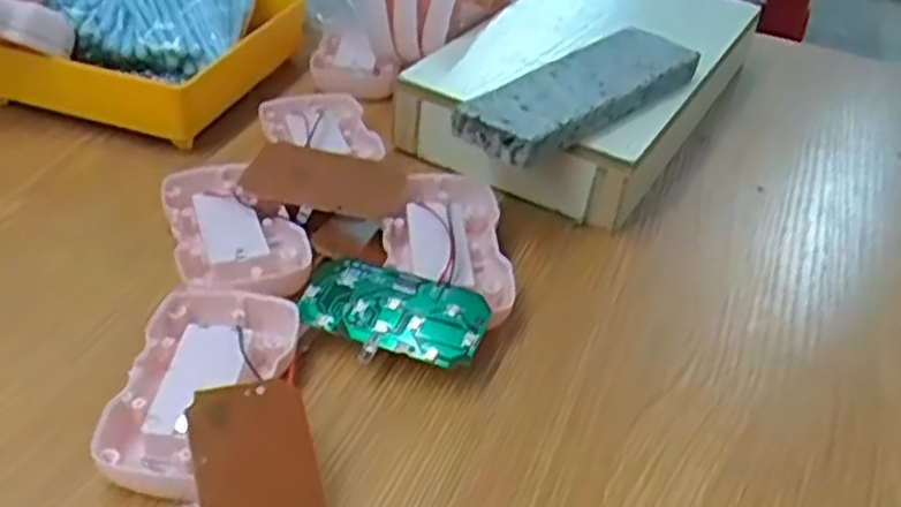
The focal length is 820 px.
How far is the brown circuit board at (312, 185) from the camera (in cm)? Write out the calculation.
Edges: (246, 168), (406, 197)
Actual size: about 7.6 cm
Size in pixels = sqrt((406 - 246)^2 + (197 - 168)^2) = 163 px
Depth = focal length * actual size / size in pixels = 820 * 7.6 / 163 = 38.2 cm
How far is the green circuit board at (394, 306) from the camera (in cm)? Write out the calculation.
Edges: (303, 291), (482, 338)
Actual size: about 7.3 cm
Size in pixels = sqrt((482 - 303)^2 + (338 - 291)^2) = 185 px
Depth = focal length * actual size / size in pixels = 820 * 7.3 / 185 = 32.4 cm
